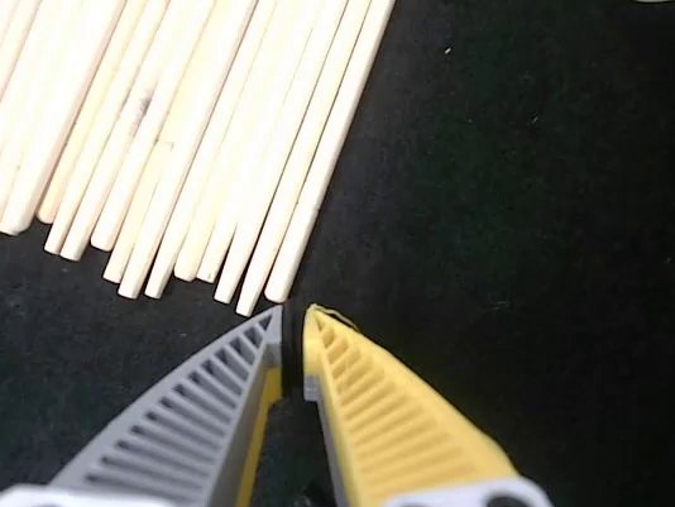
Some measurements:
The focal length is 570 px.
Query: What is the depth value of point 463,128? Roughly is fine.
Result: 14 cm
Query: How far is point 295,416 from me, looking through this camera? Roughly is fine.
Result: 14 cm
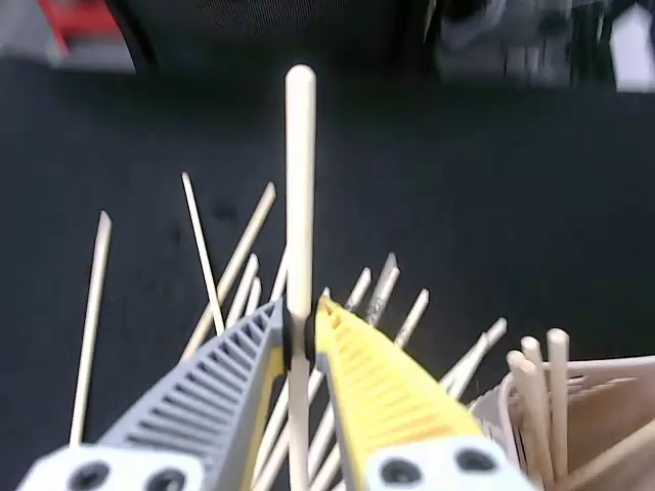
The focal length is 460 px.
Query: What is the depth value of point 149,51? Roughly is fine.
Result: 64 cm
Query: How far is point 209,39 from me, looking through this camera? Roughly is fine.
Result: 56 cm
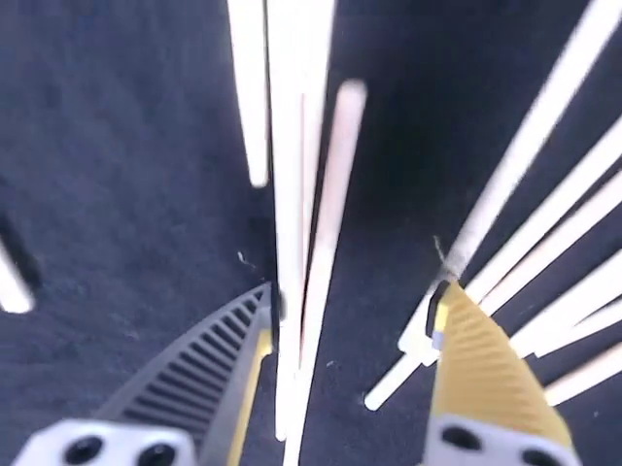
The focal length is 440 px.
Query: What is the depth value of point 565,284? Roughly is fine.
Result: 14 cm
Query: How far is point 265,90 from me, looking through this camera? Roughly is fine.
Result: 9 cm
